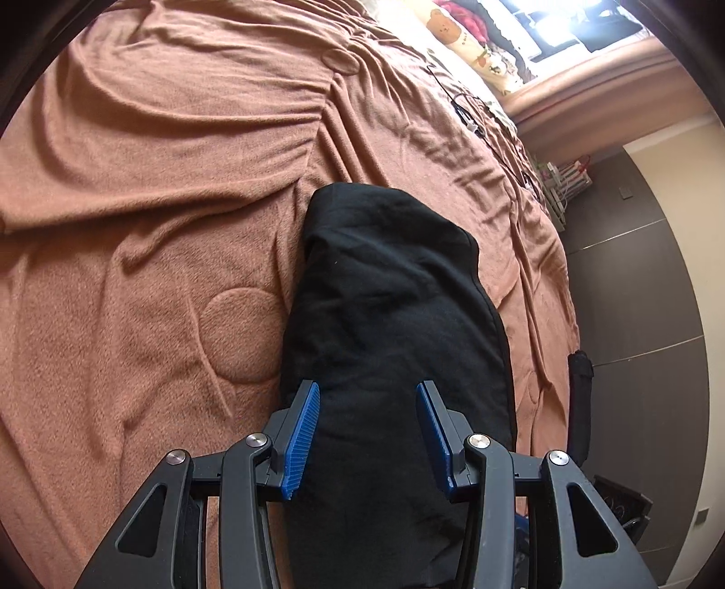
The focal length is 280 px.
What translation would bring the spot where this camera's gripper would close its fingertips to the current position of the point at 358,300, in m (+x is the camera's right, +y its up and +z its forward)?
(-0.002, 0.042, 0.012)

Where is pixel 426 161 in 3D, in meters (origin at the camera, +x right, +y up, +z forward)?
(0.081, 0.199, 0.316)

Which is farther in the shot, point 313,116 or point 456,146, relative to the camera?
point 456,146

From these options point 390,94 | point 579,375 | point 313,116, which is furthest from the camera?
point 579,375

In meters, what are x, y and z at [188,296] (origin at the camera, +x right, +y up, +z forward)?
(-0.088, 0.009, 0.122)

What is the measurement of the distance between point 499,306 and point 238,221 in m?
0.299

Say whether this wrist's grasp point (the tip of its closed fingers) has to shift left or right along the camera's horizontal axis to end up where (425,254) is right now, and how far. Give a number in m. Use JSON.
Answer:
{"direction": "right", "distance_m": 0.041}

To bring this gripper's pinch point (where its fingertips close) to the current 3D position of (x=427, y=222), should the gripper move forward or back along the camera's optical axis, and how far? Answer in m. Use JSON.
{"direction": "forward", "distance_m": 0.052}

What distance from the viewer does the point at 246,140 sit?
0.530 feet

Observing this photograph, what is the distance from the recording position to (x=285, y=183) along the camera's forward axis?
0.551 feet

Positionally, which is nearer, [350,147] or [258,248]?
[258,248]

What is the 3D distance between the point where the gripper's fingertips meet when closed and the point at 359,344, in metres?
0.023

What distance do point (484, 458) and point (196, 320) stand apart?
0.136 m

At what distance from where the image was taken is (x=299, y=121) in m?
0.196

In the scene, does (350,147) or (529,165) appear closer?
(350,147)

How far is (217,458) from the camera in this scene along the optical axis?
70mm

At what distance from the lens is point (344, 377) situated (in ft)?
0.436

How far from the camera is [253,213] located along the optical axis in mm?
156

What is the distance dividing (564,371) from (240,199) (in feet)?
2.107

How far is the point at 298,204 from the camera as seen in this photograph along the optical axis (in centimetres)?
17.7

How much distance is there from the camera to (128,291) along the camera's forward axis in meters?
0.102

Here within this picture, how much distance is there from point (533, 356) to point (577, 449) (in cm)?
38.6

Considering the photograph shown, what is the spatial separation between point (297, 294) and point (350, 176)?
0.126 m

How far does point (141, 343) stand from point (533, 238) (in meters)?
0.624

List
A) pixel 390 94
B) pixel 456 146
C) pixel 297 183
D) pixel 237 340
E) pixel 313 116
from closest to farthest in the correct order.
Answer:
1. pixel 237 340
2. pixel 297 183
3. pixel 313 116
4. pixel 390 94
5. pixel 456 146

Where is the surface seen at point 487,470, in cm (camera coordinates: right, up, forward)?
(3.3, -4.2, 6.1)

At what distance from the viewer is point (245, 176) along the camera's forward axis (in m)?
0.156
